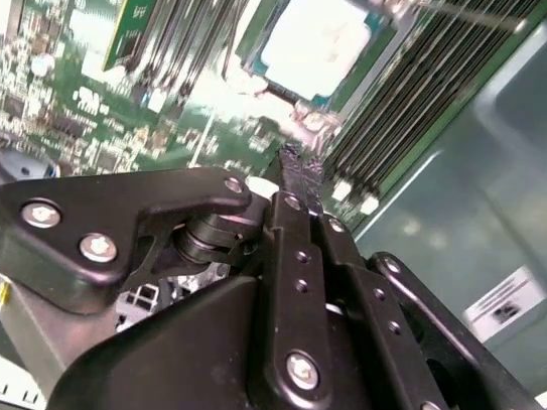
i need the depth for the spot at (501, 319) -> It's roughly 152 millimetres from the lens.
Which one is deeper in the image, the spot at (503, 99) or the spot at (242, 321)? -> I think the spot at (503, 99).
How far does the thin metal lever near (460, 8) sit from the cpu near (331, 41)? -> I get 63 millimetres.
